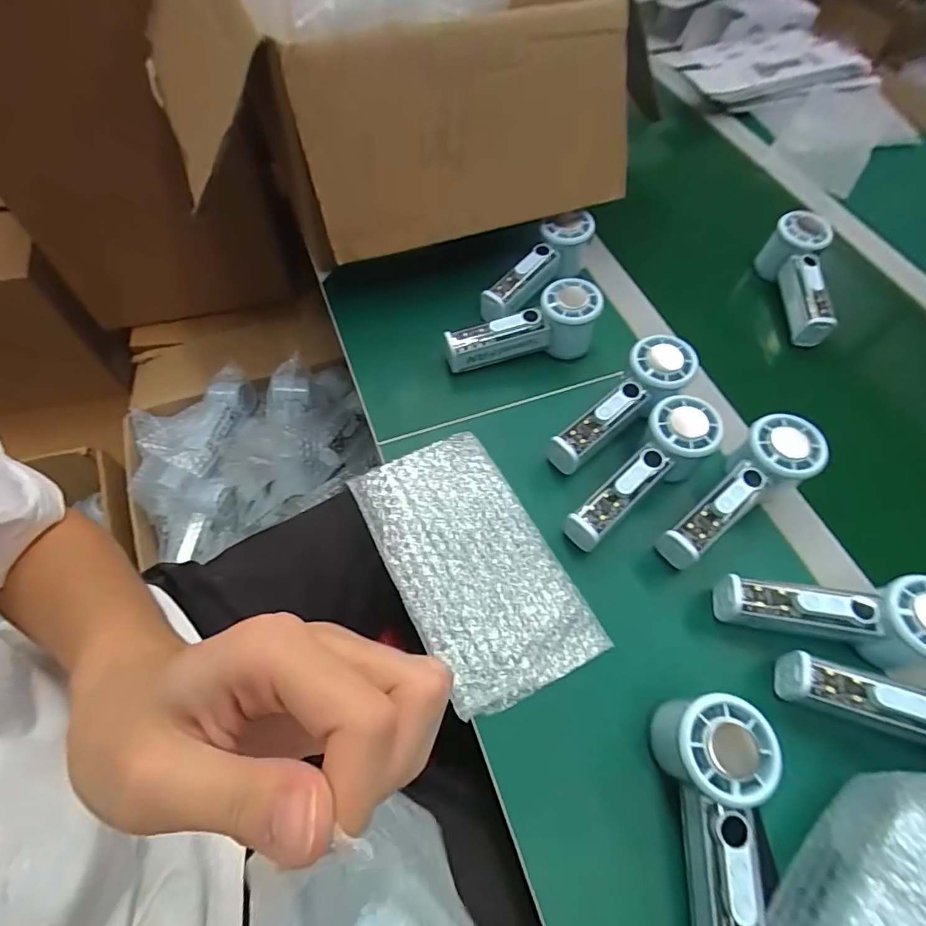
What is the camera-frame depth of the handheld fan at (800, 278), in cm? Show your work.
Edges: (793, 210), (798, 347)
Real size across the line of sight: about 15.1 cm
Apparent size = sqrt((798 - 793)^2 + (347 - 210)^2) = 137 px
Focal length: about 500 px
Depth = focal length * real size / apparent size = 500 * 15.1 / 137 = 55.1 cm
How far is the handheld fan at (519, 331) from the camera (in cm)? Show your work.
Edges: (443, 334), (600, 315)
Real size across the line of sight: about 15.7 cm
Apparent size = sqrt((600 - 443)^2 + (334 - 315)^2) = 158 px
Depth = focal length * real size / apparent size = 500 * 15.7 / 158 = 49.7 cm
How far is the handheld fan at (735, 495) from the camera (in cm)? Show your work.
Edges: (655, 550), (819, 430)
Real size across the line of sight: about 16.8 cm
Apparent size = sqrt((819 - 655)^2 + (550 - 430)^2) = 203 px
Depth = focal length * real size / apparent size = 500 * 16.8 / 203 = 41.4 cm
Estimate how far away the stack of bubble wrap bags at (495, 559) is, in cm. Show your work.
Edges: (415, 450), (537, 690)
Real size across the line of sight: about 21.5 cm
Apparent size = sqrt((537 - 415)^2 + (690 - 450)^2) = 269 px
Depth = focal length * real size / apparent size = 500 * 21.5 / 269 = 40.0 cm
